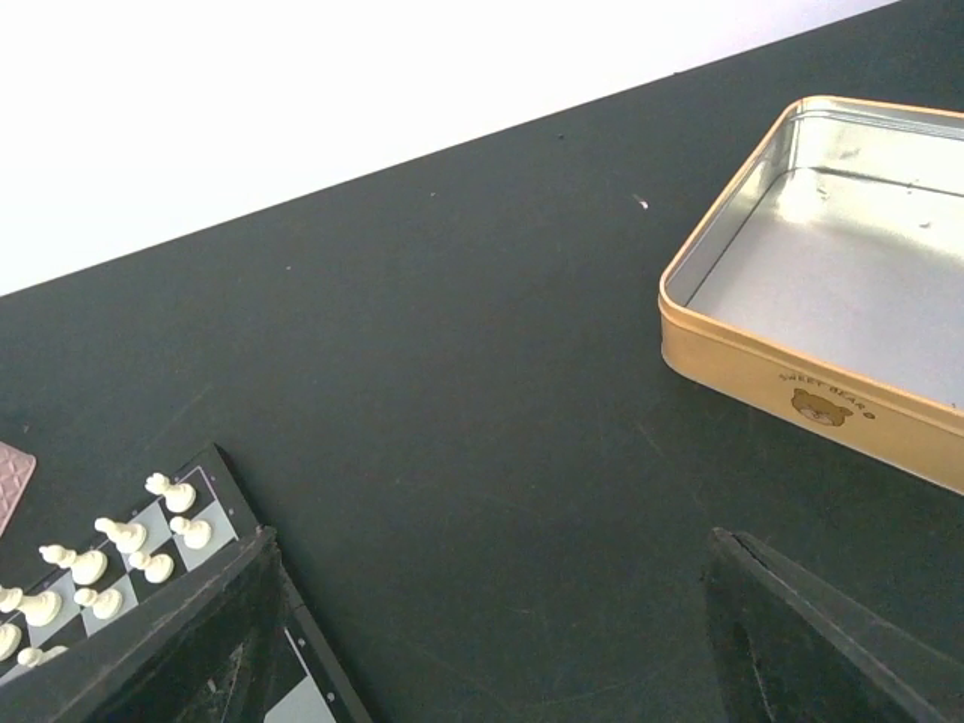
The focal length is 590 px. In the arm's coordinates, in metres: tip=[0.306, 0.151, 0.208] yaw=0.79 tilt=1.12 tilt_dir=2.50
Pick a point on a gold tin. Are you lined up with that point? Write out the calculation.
Gold tin: at (829, 300)
Where the gripper would land, going straight down: (617, 715)
Error right in the picture ≈ 0.144 m
Error up in the picture ≈ 0.199 m
Picture right, in the arm's axes = (cos(yaw), sin(yaw)) = (cos(0.79), sin(0.79)) = (0.704, 0.710)
Picture up, in the arm's axes = (-sin(yaw), cos(yaw)) = (-0.710, 0.704)
Move = error right × picture right + error up × picture up = 0.144 × (0.704, 0.710) + 0.199 × (-0.710, 0.704) = (-0.040, 0.242) m
Target = tip + move = (0.306, 0.151) + (-0.040, 0.242) = (0.266, 0.393) m
Distance to move = √((-0.040)² + 0.242²) = 0.245 m
Lined up (within 0.02 m)? 0.245 ≥ 0.02, so no
